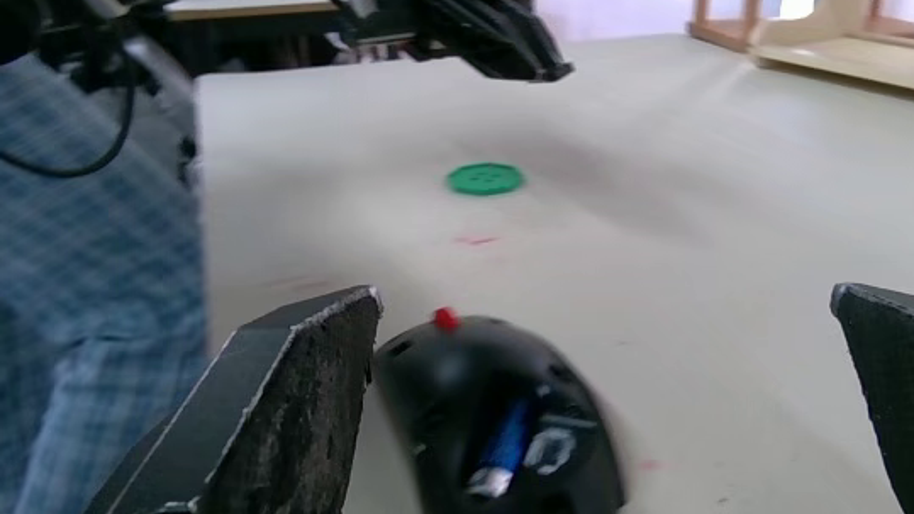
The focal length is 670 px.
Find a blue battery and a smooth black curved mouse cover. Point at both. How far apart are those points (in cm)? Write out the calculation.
Blue battery: at (506, 448), depth: about 19.1 cm
Smooth black curved mouse cover: at (446, 379), depth: about 21.2 cm
Offset across the image: about 2.6 cm
Depth offset = 21.2 - 19.1 = 2.1 cm
Distance = sqrt(offset across the image^2 + depth offset^2) = sqrt(2.6^2 + 2.1^2) = 3.3 cm
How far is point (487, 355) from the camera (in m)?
0.219
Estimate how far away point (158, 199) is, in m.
0.686
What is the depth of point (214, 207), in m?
0.394
